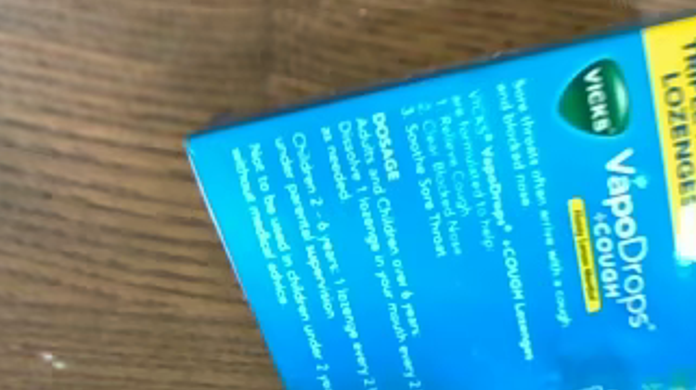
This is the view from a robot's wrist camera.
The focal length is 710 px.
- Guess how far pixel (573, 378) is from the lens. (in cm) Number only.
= 10.9
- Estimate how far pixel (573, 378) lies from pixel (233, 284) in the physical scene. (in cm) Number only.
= 6.7
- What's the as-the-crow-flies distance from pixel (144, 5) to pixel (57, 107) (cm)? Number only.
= 2.3
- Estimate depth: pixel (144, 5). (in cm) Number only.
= 12.8
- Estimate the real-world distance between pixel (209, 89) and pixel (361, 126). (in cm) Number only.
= 4.1
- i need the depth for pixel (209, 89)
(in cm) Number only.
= 13.1
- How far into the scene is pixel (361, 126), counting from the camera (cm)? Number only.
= 10.0
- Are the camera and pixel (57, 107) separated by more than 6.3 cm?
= yes
